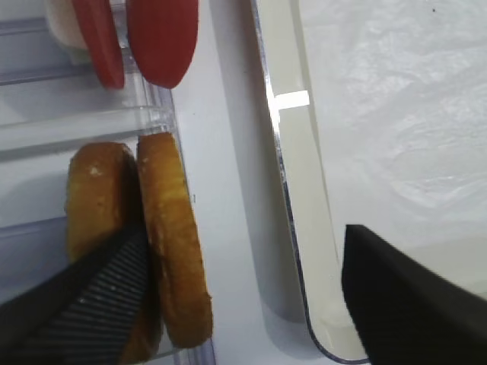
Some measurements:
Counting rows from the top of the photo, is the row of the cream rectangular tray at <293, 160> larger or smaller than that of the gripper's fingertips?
smaller
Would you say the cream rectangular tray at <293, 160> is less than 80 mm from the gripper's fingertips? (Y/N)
N
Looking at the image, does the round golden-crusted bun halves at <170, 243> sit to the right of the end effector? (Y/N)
N
